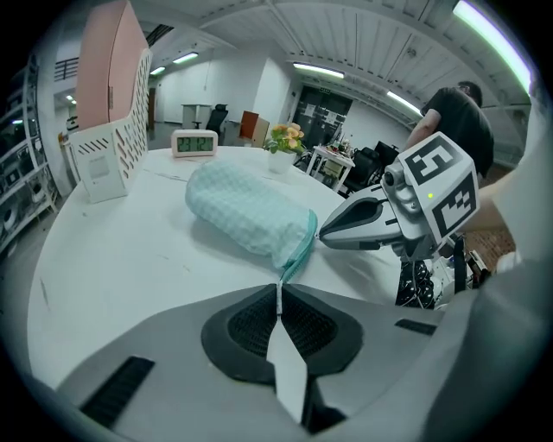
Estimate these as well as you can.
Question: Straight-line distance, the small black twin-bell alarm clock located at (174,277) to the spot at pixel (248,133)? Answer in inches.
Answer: not in this picture

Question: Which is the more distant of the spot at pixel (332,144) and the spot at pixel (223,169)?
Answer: the spot at pixel (332,144)

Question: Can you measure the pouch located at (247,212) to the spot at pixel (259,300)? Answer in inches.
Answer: about 3.8 inches

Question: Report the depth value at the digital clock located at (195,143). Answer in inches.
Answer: about 12.3 inches

